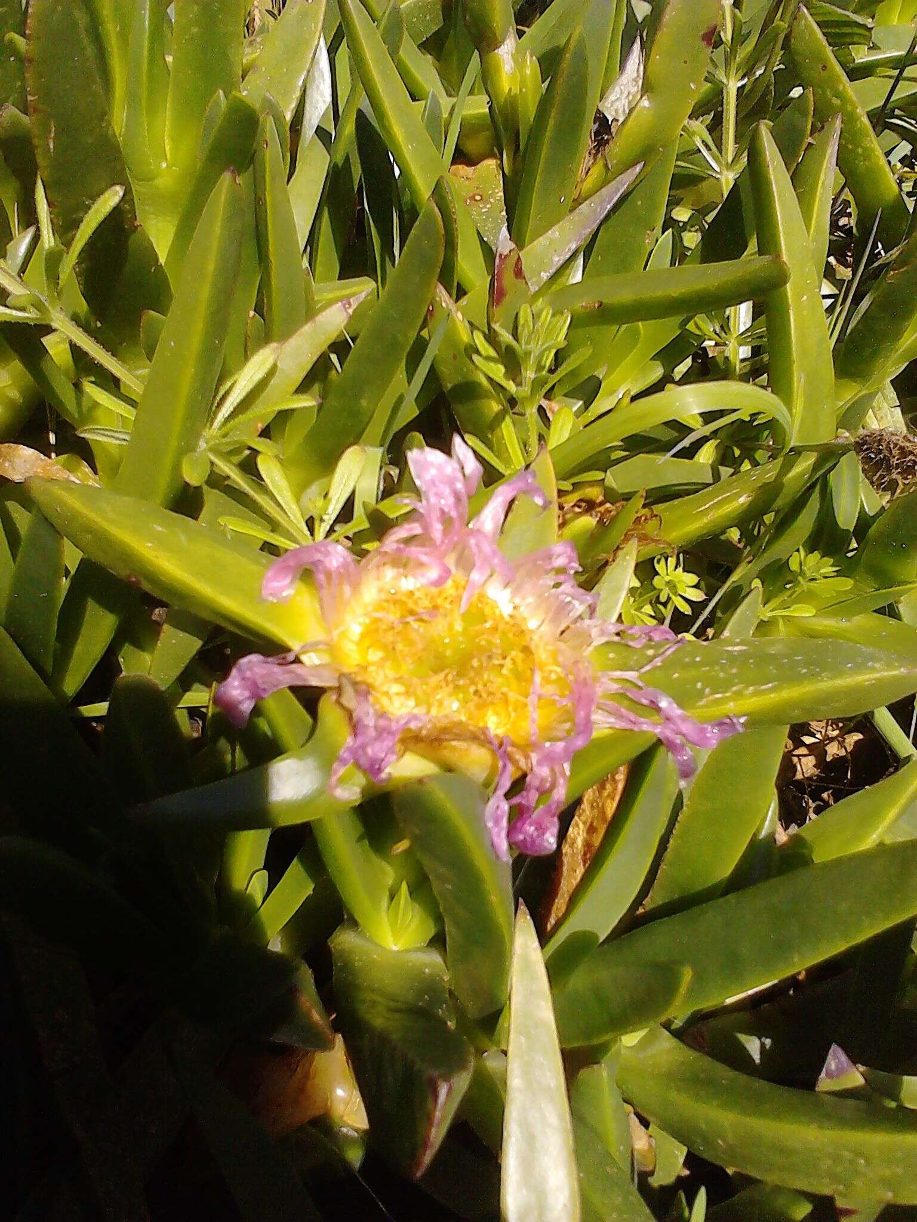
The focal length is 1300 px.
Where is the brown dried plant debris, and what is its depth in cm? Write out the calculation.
Position in the image: (582, 844)
Opposite edges: (542, 931), (625, 764)
Apparent span = √((625 − 542)² + (931 − 764)²) = 186 px
Real span ≈ 3.4 cm
Depth = focal length × real span / apparent span = 1300 × 3.4 / 186 = 23.8 cm
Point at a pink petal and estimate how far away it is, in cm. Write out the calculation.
Position in the image: (500, 804)
Opposite edges: (498, 857), (504, 740)
Apparent span = √((504 − 498)² + (857 − 740)²) = 117 px
Real span ≈ 1.7 cm
Depth = focal length × real span / apparent span = 1300 × 1.7 / 117 = 18.9 cm
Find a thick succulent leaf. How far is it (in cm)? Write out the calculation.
Position in the image: (186, 354)
Opposite edges: (147, 496), (235, 176)
Apparent span = √((235 − 147)² + (496 − 176)²) = 332 px
Real span ≈ 5.1 cm
Depth = focal length × real span / apparent span = 1300 × 5.1 / 332 = 20.0 cm
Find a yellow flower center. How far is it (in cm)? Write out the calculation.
Position in the image: (454, 657)
Opposite edges: (344, 616), (566, 699)
Apparent span = √((566 − 344)² + (699 − 616)²) = 237 px
Real span ≈ 3.8 cm
Depth = focal length × real span / apparent span = 1300 × 3.8 / 237 = 20.8 cm
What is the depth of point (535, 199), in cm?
25.6
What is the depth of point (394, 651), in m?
0.21
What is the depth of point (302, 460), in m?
0.24
